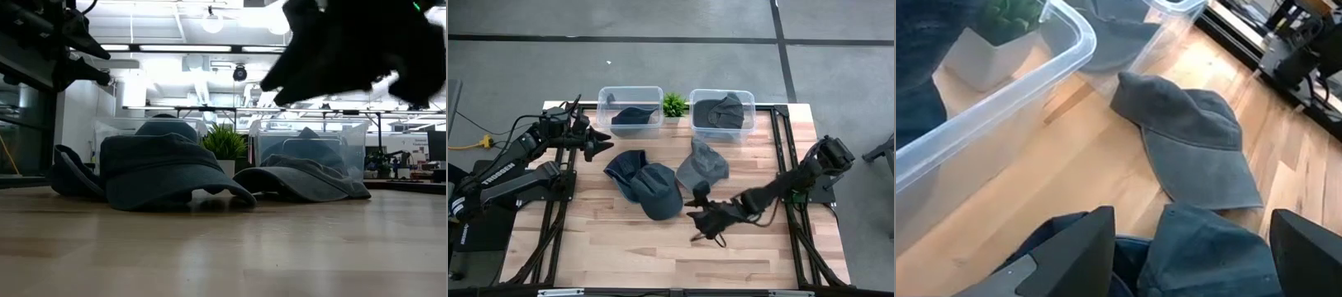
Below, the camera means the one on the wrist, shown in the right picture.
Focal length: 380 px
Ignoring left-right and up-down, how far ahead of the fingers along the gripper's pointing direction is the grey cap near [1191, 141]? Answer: Roughly 12.8 in.
